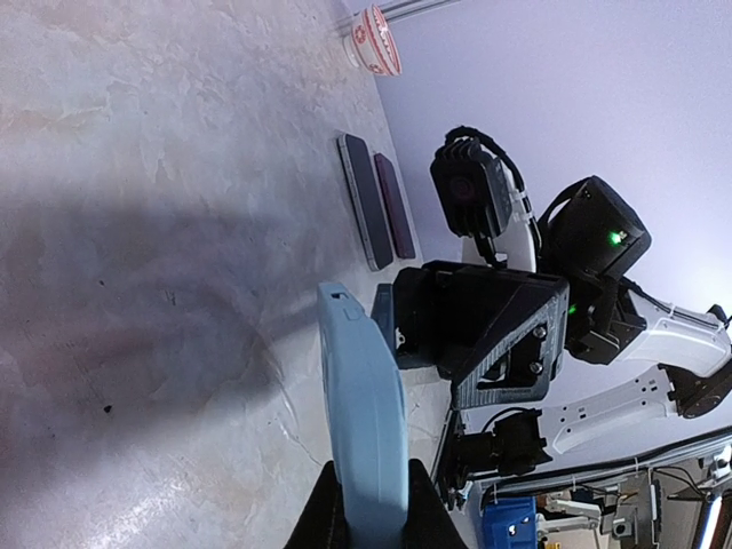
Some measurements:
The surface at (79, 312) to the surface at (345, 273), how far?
~24.7 cm
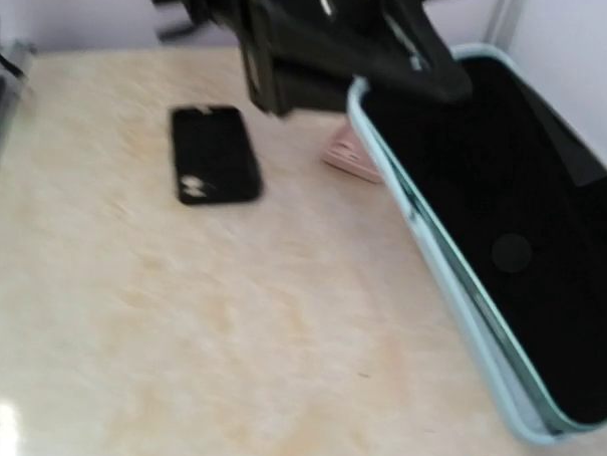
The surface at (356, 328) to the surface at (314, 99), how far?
~19.3 cm
